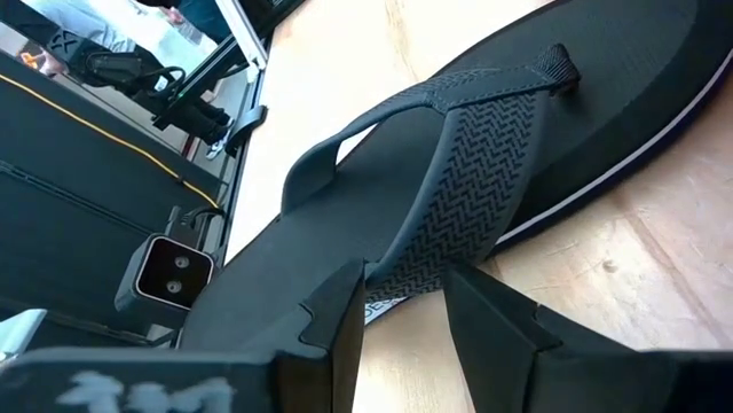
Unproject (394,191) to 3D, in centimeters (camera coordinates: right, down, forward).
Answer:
(1.2, -0.8, 17.1)

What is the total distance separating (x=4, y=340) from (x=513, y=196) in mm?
1054

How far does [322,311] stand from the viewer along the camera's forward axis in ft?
0.23

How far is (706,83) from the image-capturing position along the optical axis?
0.12 metres

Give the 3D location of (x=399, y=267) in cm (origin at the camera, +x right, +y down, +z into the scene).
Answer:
(0.9, 1.8, 11.4)

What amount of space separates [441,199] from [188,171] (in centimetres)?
248.7

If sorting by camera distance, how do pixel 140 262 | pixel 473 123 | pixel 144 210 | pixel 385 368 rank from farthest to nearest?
pixel 144 210, pixel 140 262, pixel 385 368, pixel 473 123

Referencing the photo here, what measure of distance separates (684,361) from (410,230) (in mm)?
77

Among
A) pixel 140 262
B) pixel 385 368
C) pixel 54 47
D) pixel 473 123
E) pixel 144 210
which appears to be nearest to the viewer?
pixel 473 123

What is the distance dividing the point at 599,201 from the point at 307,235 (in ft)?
0.42

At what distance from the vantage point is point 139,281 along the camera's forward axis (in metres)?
0.21

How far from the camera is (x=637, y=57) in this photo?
5.13 inches

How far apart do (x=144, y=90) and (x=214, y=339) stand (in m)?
0.55

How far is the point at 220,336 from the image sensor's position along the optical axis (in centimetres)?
18.7

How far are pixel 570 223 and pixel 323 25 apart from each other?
361 millimetres

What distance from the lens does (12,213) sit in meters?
1.63

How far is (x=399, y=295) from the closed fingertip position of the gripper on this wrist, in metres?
0.02

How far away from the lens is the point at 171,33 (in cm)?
341.3

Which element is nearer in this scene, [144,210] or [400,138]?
[400,138]

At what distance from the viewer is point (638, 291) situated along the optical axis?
0.11 meters

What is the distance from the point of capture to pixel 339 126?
27.0cm

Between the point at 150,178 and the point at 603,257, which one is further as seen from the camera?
the point at 150,178

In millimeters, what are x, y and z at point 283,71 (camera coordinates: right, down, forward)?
(-93, -149, 403)

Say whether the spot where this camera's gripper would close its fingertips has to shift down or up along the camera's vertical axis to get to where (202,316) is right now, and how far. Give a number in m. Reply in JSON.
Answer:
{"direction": "down", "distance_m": 0.042}

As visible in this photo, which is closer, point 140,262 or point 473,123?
point 473,123

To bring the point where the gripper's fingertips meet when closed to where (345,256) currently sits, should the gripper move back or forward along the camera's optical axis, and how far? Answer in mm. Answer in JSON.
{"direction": "forward", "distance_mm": 56}

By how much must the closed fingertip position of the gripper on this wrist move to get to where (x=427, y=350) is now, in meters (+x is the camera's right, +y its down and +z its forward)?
(0.012, 0.036, 0.033)
